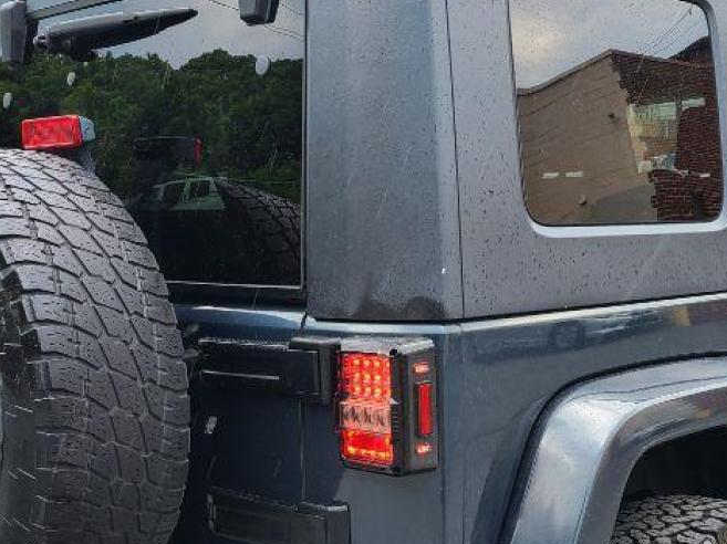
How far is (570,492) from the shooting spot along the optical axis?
1.96 meters

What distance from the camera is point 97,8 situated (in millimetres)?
2692

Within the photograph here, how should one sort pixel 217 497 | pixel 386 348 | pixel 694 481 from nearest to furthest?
pixel 386 348 < pixel 217 497 < pixel 694 481

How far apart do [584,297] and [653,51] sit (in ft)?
2.01

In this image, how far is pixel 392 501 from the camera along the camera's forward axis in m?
1.96

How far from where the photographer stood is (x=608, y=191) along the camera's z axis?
2270 mm

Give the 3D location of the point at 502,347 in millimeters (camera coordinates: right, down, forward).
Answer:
(252, 136, 2010)

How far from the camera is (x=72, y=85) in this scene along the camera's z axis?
8.98 feet

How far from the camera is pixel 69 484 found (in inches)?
75.4

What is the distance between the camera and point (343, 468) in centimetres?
201

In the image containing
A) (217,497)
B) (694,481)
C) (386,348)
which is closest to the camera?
(386,348)

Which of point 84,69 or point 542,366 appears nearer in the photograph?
point 542,366

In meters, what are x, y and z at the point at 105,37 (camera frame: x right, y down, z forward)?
(-0.55, -0.51, 2.62)

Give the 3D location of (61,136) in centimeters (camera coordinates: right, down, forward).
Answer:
(-62, -28, 247)

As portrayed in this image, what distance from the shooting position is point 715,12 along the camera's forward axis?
2575 mm

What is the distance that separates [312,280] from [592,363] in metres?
0.58

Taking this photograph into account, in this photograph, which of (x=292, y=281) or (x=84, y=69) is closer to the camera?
(x=292, y=281)

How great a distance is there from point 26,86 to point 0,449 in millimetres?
1222

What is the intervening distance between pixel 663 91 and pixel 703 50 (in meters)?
0.20

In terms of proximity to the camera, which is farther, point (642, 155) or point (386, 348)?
point (642, 155)

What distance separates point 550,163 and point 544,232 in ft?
0.48

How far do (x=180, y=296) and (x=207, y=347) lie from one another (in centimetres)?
22

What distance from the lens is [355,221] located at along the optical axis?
2009 millimetres
